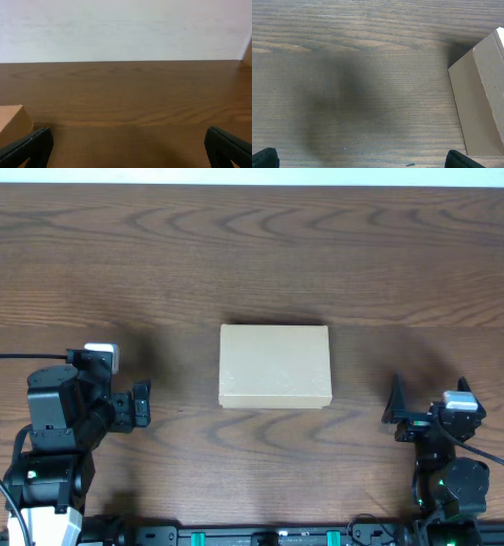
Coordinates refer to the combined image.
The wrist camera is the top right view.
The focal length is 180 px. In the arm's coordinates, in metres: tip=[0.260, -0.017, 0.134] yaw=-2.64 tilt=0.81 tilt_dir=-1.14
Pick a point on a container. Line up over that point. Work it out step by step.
Container: at (490, 101)
Where the gripper would land: (349, 160)
Gap right in the picture ~ 0.156 m
Gap up in the picture ~ 0.064 m
Picture right, in the arm's axes = (cos(yaw), sin(yaw)) = (cos(-2.64), sin(-2.64)) = (-0.877, -0.481)
Picture up, in the arm's axes = (-sin(yaw), cos(yaw)) = (0.481, -0.877)
Move = gap right * picture right + gap up * picture up = 0.156 * (-0.877, -0.481) + 0.064 * (0.481, -0.877) = (-0.106, -0.131) m
New position = tip + move = (0.260, -0.017) + (-0.106, -0.131) = (0.154, -0.148) m
Distance to move = sqrt((-0.106)**2 + (-0.131)**2) = 0.169 m
Lined up to begin with (within 0.02 m)? 0.169 >= 0.02, so no
